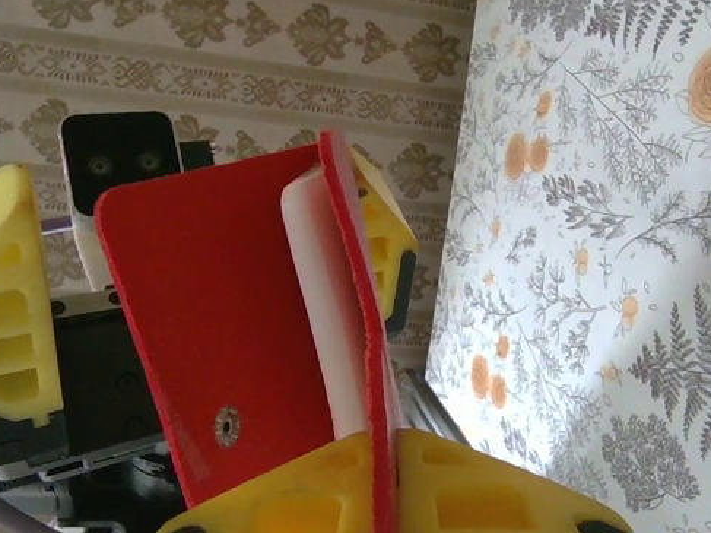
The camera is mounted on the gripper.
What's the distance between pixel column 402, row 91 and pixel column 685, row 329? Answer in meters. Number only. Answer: 0.473
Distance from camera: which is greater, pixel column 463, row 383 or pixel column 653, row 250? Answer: pixel column 463, row 383
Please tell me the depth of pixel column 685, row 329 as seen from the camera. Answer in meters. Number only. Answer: 0.284
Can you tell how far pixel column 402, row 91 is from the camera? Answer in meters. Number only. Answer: 0.674
